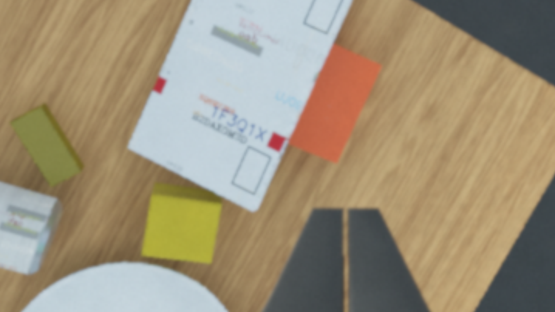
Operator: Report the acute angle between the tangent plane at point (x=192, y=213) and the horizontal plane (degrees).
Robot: 0
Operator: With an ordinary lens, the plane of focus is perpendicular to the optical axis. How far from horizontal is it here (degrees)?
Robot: 15
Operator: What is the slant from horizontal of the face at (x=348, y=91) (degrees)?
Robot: 0
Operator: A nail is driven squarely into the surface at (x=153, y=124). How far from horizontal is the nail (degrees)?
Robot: 68
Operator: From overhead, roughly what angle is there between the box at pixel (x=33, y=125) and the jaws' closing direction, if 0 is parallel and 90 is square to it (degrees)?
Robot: 63
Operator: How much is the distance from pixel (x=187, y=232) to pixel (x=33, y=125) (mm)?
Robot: 130
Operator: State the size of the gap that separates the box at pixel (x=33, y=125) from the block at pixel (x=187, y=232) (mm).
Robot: 51
